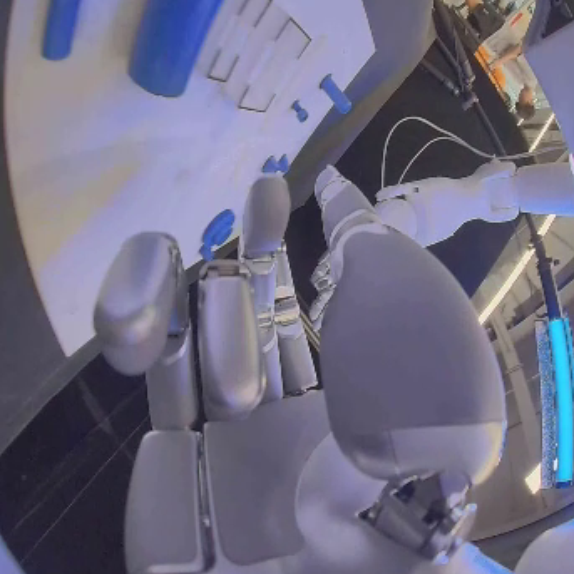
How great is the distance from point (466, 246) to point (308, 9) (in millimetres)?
1110

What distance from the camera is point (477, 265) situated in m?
0.85

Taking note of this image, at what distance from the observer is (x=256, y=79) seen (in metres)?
0.14

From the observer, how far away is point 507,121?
74.7 cm

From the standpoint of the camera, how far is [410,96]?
55.0 centimetres

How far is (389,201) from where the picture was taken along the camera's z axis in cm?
34.9

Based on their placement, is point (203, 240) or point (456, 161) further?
point (456, 161)

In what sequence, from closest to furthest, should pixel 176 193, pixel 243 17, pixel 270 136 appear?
pixel 243 17
pixel 176 193
pixel 270 136

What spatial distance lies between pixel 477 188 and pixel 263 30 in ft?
1.49

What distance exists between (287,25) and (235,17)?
0.04 meters

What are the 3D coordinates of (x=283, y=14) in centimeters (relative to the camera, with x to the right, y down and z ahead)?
(-0.8, -13.9, 10.2)

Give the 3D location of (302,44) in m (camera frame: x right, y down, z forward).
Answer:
(0.006, -0.148, 0.132)

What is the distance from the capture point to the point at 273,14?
100 millimetres

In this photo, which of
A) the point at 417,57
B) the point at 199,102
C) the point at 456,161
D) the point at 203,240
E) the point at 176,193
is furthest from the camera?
the point at 456,161

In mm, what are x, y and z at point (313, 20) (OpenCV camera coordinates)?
(16, -182, 137)

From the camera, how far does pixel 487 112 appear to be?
29.60 inches

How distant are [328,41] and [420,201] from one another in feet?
0.90

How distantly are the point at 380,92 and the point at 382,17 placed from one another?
320mm

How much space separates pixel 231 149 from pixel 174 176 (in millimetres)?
68

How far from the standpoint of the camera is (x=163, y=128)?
131 mm

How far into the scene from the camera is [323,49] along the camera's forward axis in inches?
7.01

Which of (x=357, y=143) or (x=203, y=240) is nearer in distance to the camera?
(x=203, y=240)

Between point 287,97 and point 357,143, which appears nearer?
point 287,97
